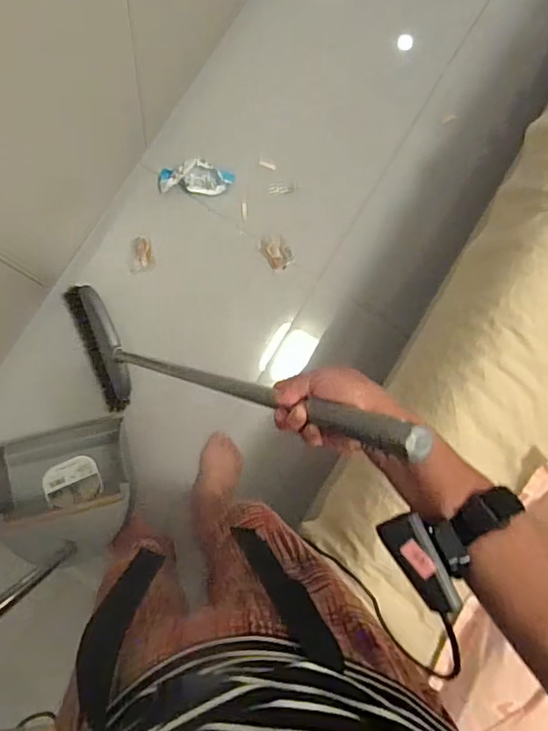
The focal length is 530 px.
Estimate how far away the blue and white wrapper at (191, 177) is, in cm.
131.6
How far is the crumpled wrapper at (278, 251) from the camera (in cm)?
133.9
